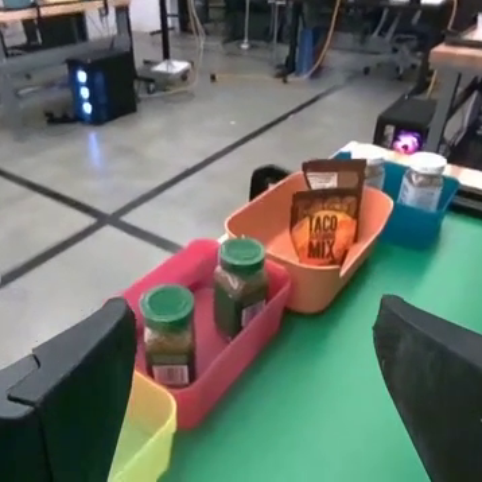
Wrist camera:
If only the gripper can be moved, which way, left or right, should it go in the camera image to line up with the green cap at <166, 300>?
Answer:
left
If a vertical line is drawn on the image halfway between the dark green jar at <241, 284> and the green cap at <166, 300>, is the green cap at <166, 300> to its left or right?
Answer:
left
